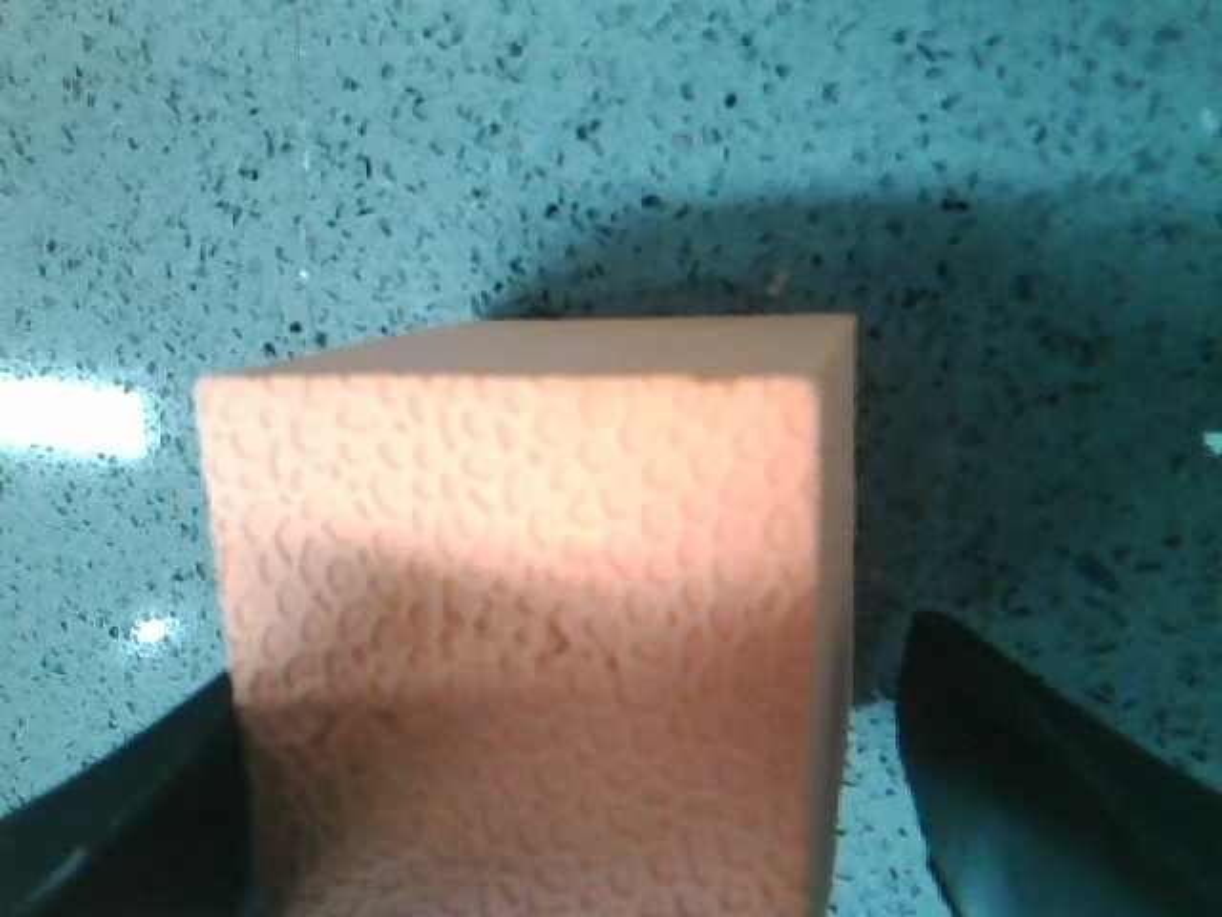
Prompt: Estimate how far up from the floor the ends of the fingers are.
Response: I'd estimate 33 mm.

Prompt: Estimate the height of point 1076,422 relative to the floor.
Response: It's 0 mm up.

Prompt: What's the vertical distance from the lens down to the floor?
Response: It's 136 mm up.

